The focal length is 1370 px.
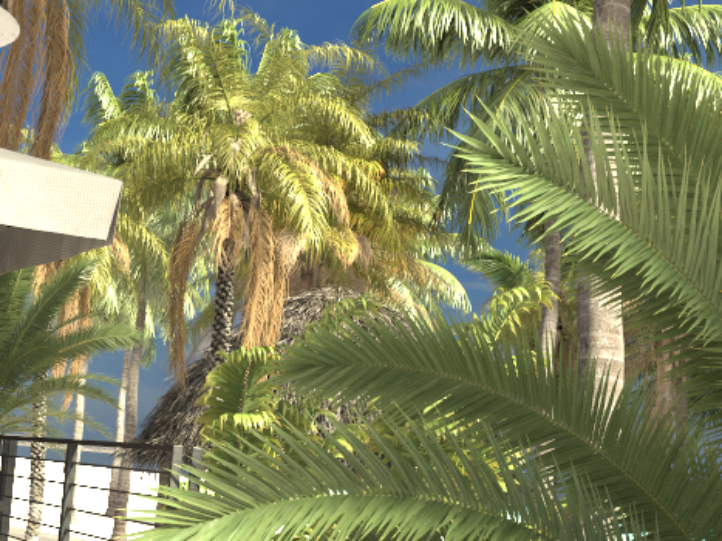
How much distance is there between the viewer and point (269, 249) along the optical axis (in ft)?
70.7

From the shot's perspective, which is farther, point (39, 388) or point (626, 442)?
point (39, 388)

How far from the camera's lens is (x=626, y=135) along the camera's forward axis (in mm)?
4713

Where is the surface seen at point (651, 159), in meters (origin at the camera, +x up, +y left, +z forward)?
(0.36, -0.95, 4.67)

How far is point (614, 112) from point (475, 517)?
1580mm

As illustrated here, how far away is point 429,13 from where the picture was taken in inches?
1129

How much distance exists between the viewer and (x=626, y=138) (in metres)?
4.70

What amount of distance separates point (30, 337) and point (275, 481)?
16.7m

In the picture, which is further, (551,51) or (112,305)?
(112,305)

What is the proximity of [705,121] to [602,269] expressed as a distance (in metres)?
1.41

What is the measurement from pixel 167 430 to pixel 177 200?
12.7ft

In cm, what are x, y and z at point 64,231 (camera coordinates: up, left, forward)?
(13, 98, 446)

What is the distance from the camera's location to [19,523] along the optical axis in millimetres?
51943

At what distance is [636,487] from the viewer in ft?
15.6

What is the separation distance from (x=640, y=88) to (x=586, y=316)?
7.02 meters

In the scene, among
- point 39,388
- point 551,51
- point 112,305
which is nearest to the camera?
point 551,51

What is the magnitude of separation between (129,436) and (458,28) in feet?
69.0

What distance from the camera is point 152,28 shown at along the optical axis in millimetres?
20512

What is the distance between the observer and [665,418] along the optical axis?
4.80m

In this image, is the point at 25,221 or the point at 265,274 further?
the point at 265,274

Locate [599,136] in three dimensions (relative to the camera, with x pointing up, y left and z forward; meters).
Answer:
(0.33, -0.59, 3.55)

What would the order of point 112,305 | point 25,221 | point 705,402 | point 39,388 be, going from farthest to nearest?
point 112,305
point 39,388
point 705,402
point 25,221

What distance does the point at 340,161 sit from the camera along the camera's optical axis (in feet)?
71.9
